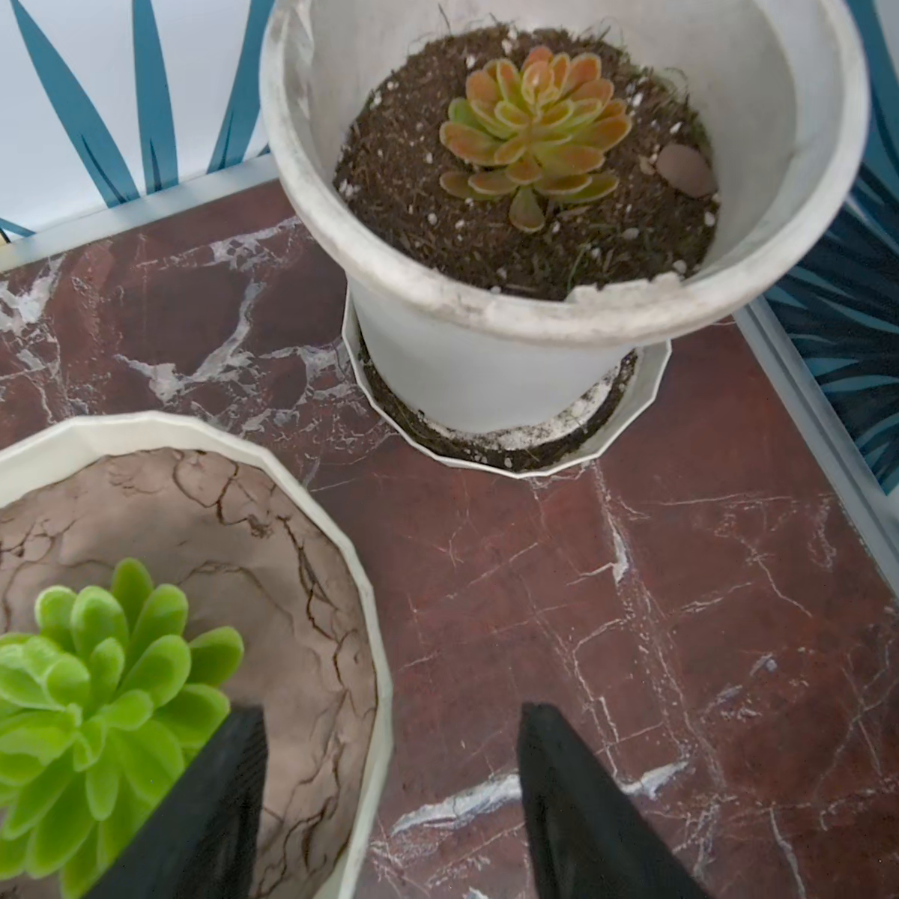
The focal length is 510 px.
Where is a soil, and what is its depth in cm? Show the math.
Pixel: (643, 232)
Edge pixels: (346, 140), (663, 178)
Size in the image = √((663 − 346)² + (178 − 140)²) = 319 px
Real size ≈ 11.6 cm
Depth = focal length × real size / size in the image = 510 × 11.6 / 319 = 18.5 cm
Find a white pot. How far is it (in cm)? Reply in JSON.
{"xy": [743, 61], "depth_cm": 16.6}
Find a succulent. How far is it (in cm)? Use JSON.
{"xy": [104, 706], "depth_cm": 11.6}
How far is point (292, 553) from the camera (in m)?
0.147
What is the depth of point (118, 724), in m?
0.114
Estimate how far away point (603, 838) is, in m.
0.063
